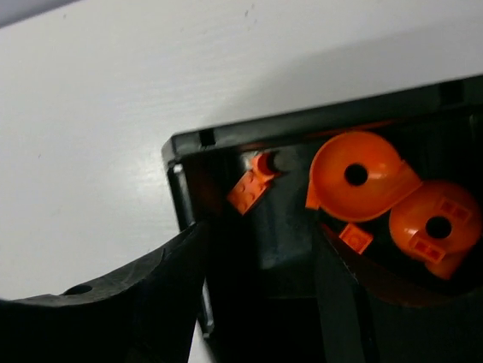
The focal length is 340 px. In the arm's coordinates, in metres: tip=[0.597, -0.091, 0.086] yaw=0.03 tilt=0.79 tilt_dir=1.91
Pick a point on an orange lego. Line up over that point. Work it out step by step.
Orange lego: at (358, 239)
Spot straight below the gripper: (293, 205)
Error right in the picture ≈ 0.041 m
Error up in the picture ≈ -0.015 m
Picture right, in the arm's axes = (cos(yaw), sin(yaw)) = (cos(0.03), sin(0.03)) = (1.000, 0.030)
Picture up, in the arm's axes = (-sin(yaw), cos(yaw)) = (-0.030, 1.000)
Move = error right × picture right + error up × picture up = 0.041 × (1.000, 0.030) + (-0.015) × (-0.030, 1.000) = (0.041, -0.014) m
New position = tip + move = (0.597, -0.091) + (0.041, -0.014) = (0.638, -0.105) m
Length of the move = √(0.041² + (-0.014)²) = 0.043 m
Lined up already (within 0.02 m)? 0.043 ≥ 0.02, so no
